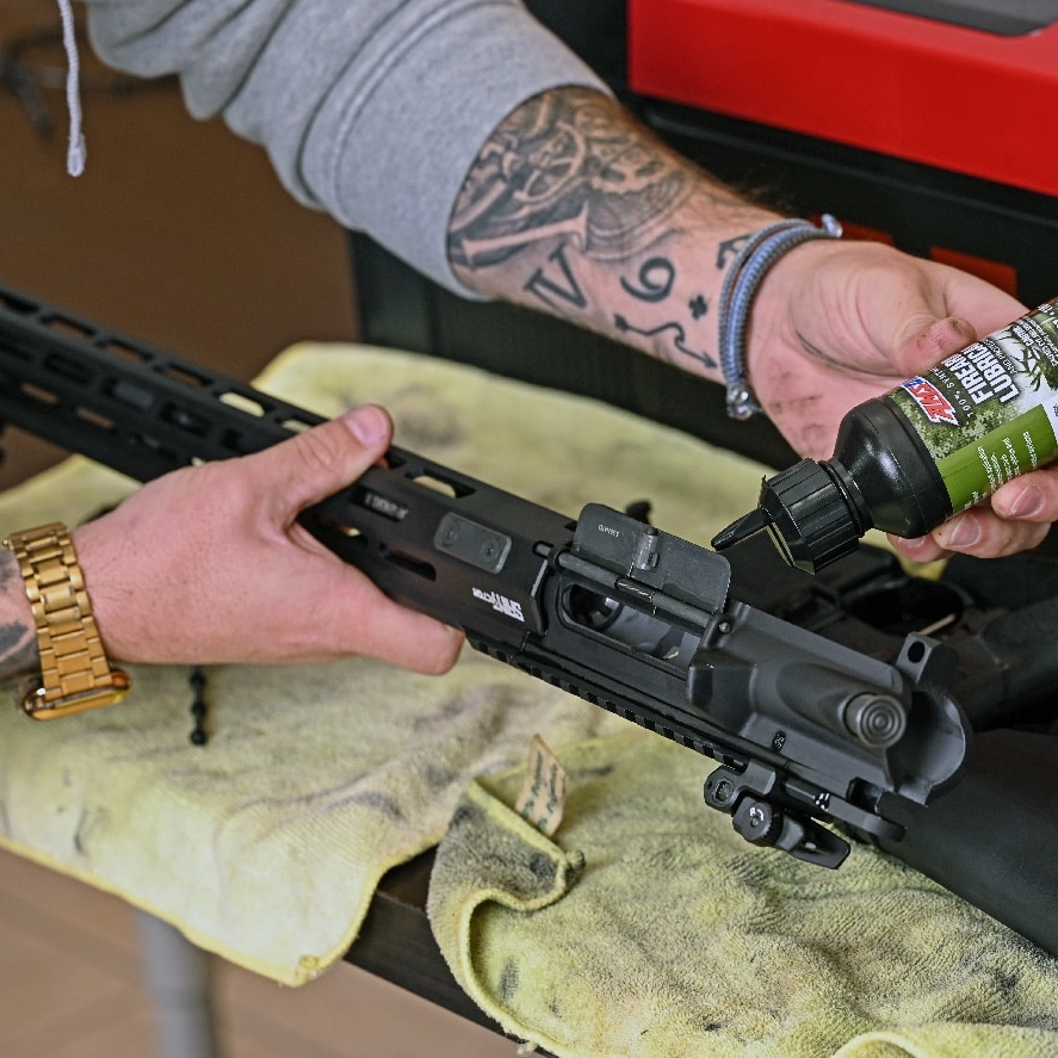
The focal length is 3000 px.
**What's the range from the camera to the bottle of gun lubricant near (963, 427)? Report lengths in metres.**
0.913 m.

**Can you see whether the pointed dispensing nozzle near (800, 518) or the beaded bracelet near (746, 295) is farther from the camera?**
The beaded bracelet.

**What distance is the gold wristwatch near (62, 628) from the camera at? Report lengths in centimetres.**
105.3 cm.

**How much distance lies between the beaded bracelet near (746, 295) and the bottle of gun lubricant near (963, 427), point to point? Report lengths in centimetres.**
20.1 cm.

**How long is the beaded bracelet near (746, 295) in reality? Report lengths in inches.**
2.9 in.

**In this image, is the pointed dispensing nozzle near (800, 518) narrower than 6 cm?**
Yep.

